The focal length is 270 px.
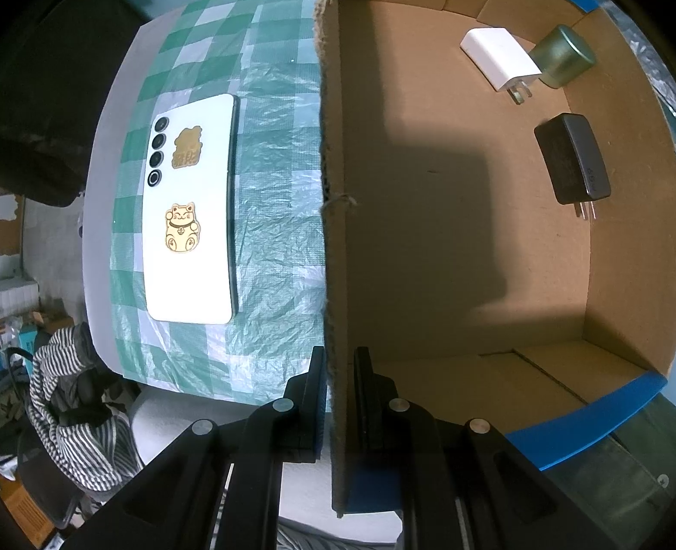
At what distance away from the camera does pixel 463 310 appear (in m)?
0.157

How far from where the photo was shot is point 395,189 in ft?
0.492

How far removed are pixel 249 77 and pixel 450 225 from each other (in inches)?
6.86

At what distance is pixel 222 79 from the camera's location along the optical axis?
5.68 inches

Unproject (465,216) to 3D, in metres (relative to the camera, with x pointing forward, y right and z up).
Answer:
(0.151, 0.080, 0.038)

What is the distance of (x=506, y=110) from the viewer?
0.141 metres

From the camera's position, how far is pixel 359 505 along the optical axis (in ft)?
0.198

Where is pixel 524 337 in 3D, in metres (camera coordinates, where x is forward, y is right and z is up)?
(0.158, 0.140, -0.045)

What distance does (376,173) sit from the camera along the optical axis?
0.149 metres

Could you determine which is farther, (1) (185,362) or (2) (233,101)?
(1) (185,362)

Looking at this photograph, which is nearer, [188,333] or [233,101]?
[233,101]

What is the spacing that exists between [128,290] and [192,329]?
7.0 centimetres

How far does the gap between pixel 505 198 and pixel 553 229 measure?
0.171 feet

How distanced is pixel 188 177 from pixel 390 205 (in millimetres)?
133

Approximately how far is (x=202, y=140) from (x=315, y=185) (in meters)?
0.088

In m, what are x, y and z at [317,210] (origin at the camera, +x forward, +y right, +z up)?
(0.154, -0.012, 0.038)

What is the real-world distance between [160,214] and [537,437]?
24.5 cm

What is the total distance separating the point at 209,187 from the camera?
14.9cm

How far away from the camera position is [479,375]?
13.1cm

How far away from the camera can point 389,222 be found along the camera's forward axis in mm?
152
